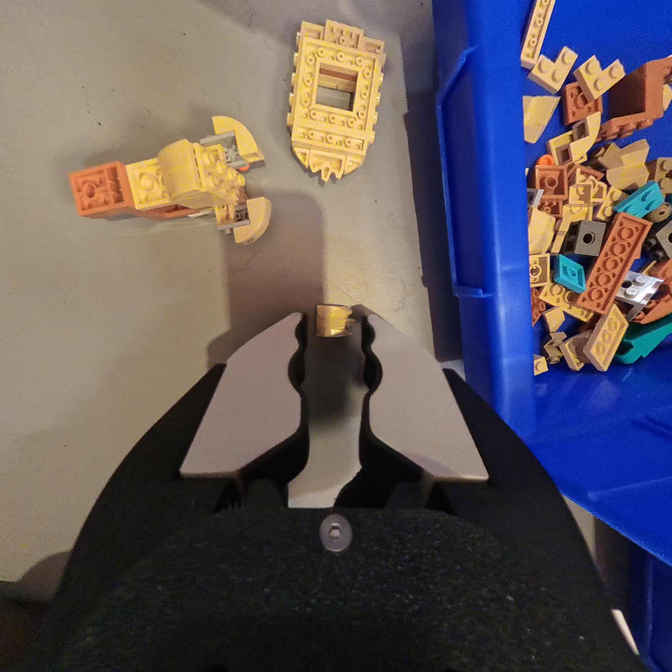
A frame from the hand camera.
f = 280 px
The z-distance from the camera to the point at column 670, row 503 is 8 cm.
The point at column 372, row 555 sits 5 cm from the camera.
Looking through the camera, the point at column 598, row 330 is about 14 cm away.
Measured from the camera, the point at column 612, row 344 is 15 cm away.
